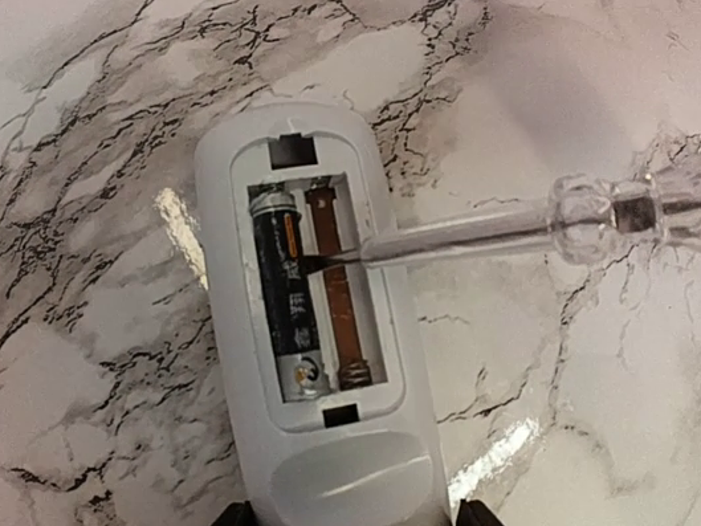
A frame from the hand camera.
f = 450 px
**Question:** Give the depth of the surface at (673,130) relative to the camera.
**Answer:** 0.157 m

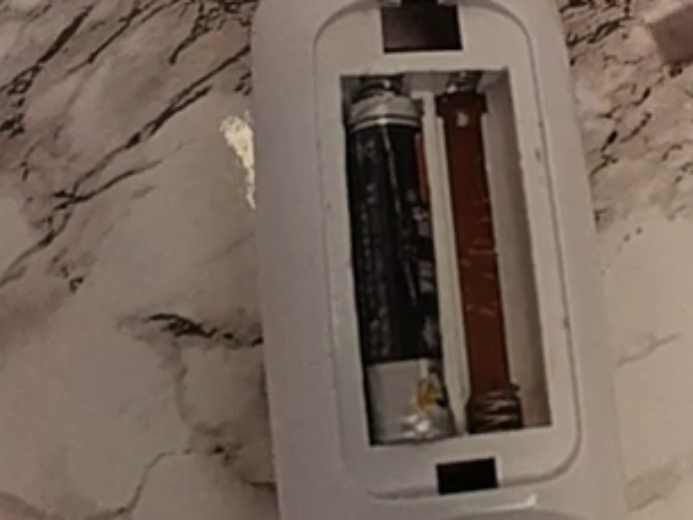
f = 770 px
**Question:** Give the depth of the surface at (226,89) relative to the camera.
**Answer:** 0.128 m

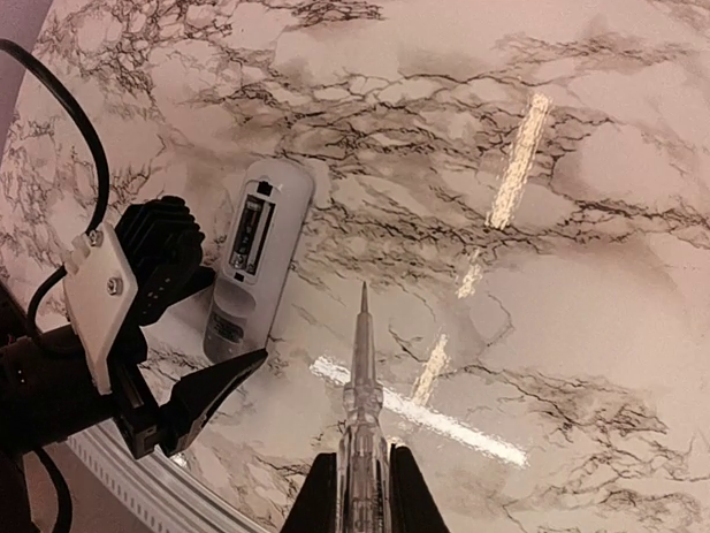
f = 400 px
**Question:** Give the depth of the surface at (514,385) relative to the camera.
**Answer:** 0.203 m

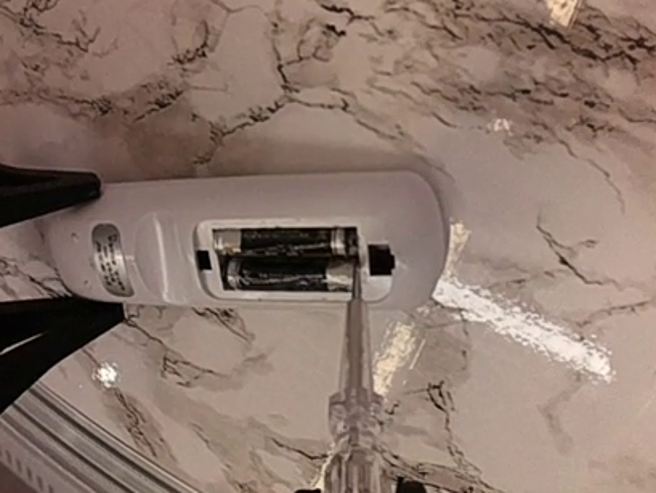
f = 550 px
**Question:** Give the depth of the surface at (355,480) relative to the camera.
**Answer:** 0.094 m

